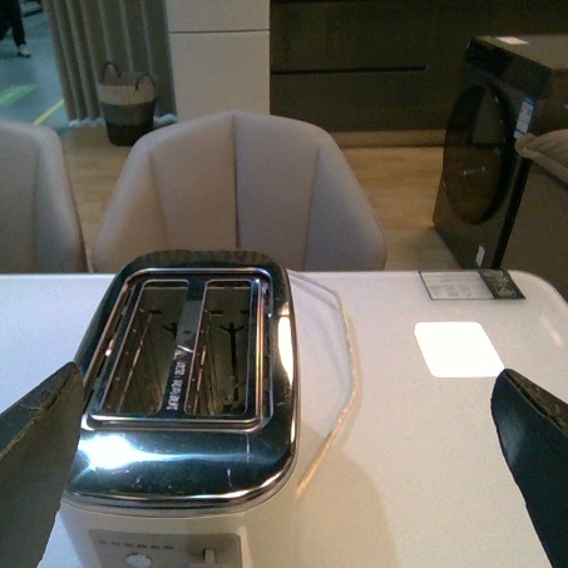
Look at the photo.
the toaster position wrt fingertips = 42mm left, 160mm down, 99mm forward
